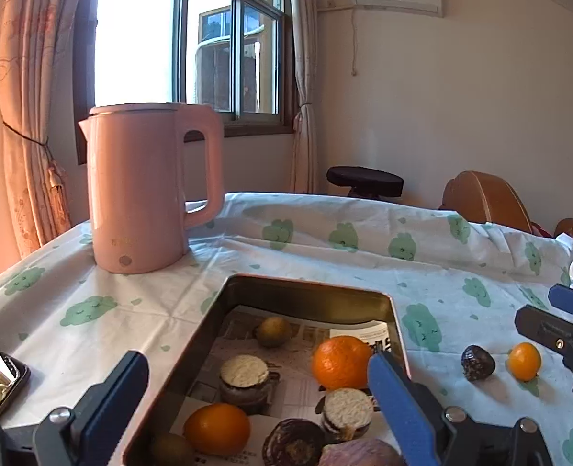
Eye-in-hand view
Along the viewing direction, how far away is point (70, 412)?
5.4 cm
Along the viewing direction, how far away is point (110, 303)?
27.3 cm
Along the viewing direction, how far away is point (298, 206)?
45.2 cm
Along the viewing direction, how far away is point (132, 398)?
8.0 cm
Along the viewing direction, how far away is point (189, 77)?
138.1 cm
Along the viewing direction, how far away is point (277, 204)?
45.5 cm
